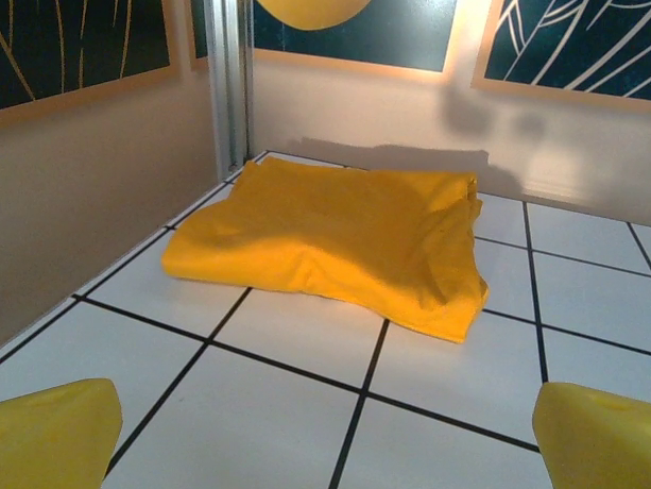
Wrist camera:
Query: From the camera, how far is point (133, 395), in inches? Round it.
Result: 9 in
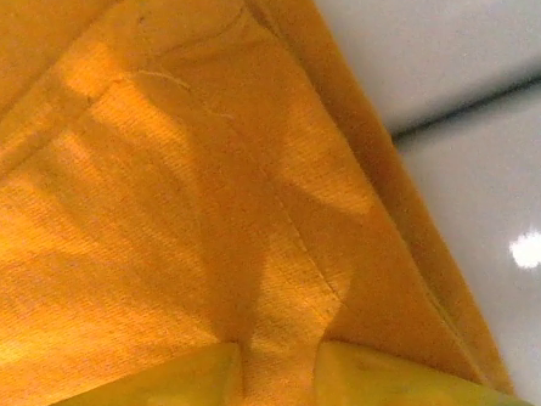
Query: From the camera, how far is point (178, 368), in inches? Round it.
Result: 3 in
